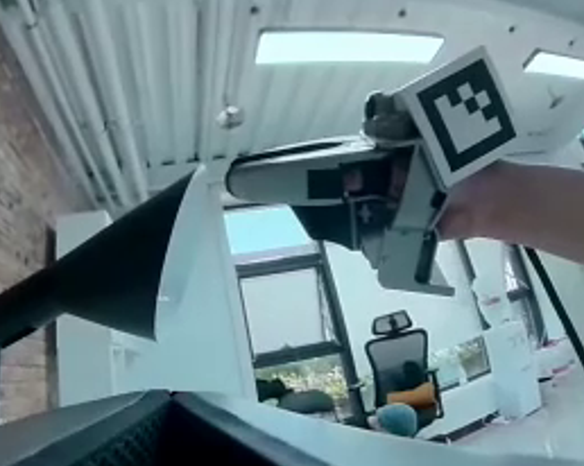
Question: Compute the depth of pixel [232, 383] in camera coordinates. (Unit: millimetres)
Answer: 2598 mm

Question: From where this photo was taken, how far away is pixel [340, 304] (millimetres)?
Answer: 3369 mm

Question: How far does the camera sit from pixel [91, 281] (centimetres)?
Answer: 21 cm

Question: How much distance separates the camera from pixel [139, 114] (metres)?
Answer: 2.31 m

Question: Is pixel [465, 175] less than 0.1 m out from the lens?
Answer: no

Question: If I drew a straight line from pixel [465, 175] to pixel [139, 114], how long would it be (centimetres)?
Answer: 258 cm

